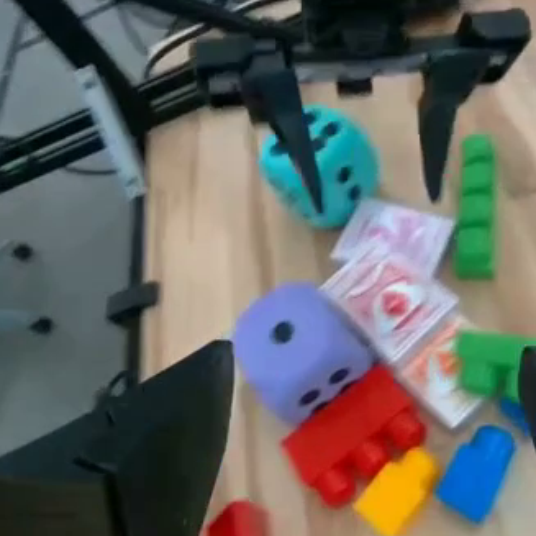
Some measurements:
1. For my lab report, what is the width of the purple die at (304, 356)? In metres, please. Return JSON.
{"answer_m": 0.076}
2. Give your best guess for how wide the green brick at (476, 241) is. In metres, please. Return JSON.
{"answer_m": 0.031}
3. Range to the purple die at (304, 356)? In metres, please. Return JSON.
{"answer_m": 0.361}
